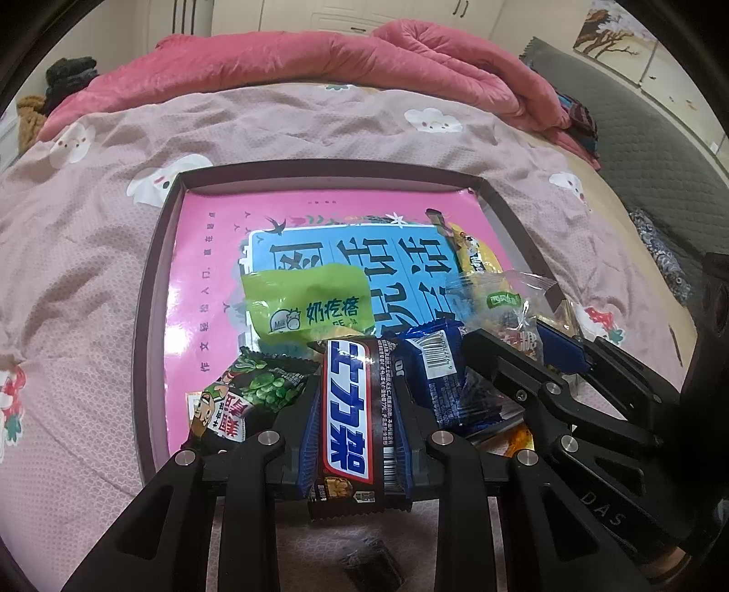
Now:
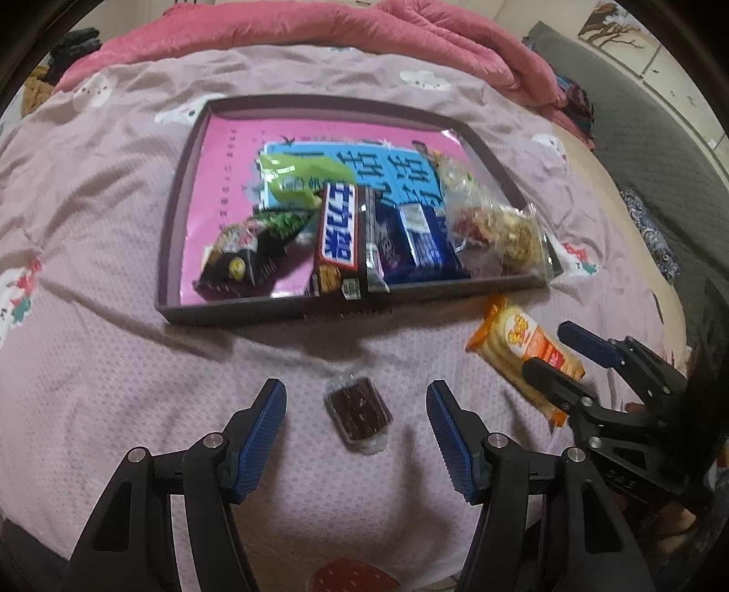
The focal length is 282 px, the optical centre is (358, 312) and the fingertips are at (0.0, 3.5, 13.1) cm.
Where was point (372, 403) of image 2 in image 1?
[387, 574]
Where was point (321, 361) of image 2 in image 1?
[332, 530]
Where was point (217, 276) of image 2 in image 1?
[203, 448]
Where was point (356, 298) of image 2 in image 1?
[370, 502]
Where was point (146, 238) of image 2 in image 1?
[121, 377]
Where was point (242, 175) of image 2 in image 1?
[223, 286]
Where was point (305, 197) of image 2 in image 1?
[301, 339]
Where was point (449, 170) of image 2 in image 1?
[472, 256]
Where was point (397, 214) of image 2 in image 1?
[416, 354]
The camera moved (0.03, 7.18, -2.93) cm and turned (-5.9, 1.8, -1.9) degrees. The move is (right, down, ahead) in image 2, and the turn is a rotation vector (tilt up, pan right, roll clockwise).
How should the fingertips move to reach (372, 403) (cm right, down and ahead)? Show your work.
In image 1: (387, 574)
Lens distortion: too large to triangulate
Depth ≈ 13.4 cm
Right of the camera ≈ 0.7 cm
Down from the camera ≈ 4.5 cm
Offset = (right, down, depth) - fingertips = (0.7, 4.5, 13.4) - (0.0, 3.5, 13.1) = (0.7, 1.0, 0.3) cm
If I closed now, would that point be between the fingertips? maybe
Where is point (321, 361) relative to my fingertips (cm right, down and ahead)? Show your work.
In image 1: (332, 530)
Lens distortion: too large to triangulate
Depth ≈ 15.3 cm
Right of the camera = (x - centre x) · depth / focal length = (321 - 358) · 15.3 / 282 = -2.0 cm
Down from the camera = (y - centre y) · depth / focal length = (361 - 312) · 15.3 / 282 = 2.7 cm
Offset = (right, down, depth) - fingertips = (-2.0, 2.7, 15.3) - (0.0, 3.5, 13.1) = (-2.0, -0.8, 2.2) cm
If I closed now, would that point be between the fingertips? no
